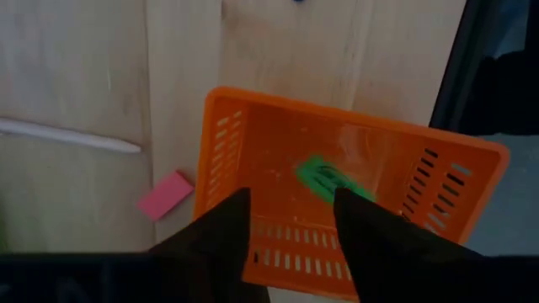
1. If you numbered the pink eraser at pixel (173, 188) and the green eraser at pixel (321, 177) from left to right, which would get number 1: the pink eraser at pixel (173, 188) or the green eraser at pixel (321, 177)?
the pink eraser
2. Relative to the pink eraser at pixel (173, 188), does the gripper go away from or toward it when sliding slightly left in the camera's view?
toward
